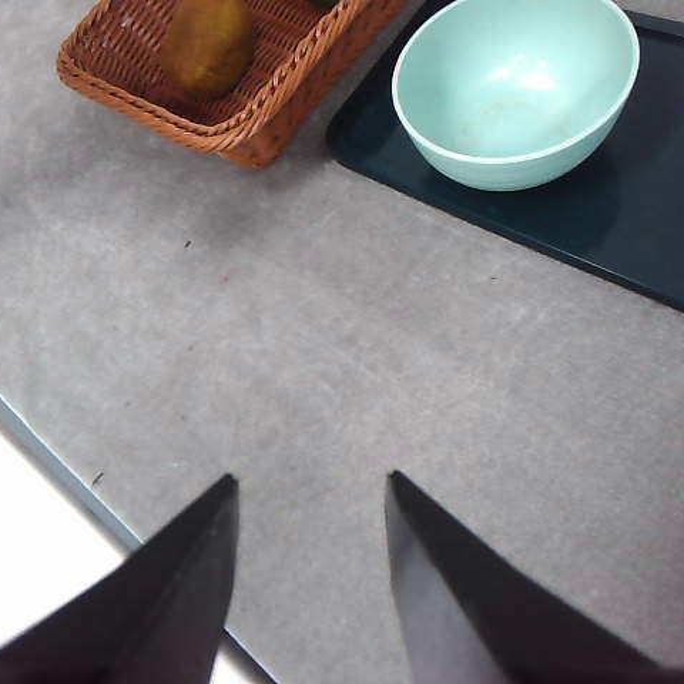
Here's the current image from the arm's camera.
Lining my fingers up with the bowl at x=515, y=84 takes a sideways move of 12.4 cm to the right.
Distance from the claw tips to the plate at x=669, y=214 is estimated at 29.1 cm.
In the left-right direction, the yellowish fruit at x=210, y=44 is displaced from the claw by 6.7 cm to the left.
The image puts the bowl at x=515, y=84 at a depth of 38.9 cm.
Depth-wise, along the approach, the yellowish fruit at x=210, y=44 lies in front of the fingers by 37.2 cm.
